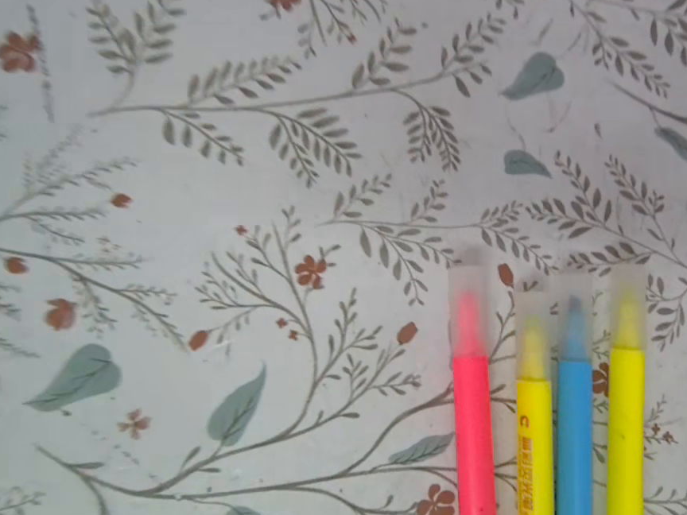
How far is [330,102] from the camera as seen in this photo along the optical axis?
0.238 meters

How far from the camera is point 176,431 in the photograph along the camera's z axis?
0.227 m

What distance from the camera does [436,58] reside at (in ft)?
0.782

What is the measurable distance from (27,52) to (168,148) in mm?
65

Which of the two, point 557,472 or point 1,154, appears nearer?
point 557,472

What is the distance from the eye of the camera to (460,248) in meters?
0.231

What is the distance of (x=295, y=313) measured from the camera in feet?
0.756

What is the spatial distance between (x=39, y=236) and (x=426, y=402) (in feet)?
0.549

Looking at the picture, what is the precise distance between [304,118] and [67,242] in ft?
0.344

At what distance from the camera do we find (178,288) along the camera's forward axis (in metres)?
0.232

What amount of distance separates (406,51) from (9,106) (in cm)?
16.3

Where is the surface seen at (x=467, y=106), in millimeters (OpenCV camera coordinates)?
(58, -65, 236)

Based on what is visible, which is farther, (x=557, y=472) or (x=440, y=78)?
(x=440, y=78)

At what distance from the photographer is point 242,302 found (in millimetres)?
231

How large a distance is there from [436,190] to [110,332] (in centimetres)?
14.3

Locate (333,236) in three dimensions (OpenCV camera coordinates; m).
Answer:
(-0.002, -0.009, 0.233)

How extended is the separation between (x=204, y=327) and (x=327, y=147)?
87mm

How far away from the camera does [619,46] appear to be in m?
0.237

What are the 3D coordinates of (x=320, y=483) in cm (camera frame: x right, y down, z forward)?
(-0.8, 8.7, 22.4)

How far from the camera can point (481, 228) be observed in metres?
0.231
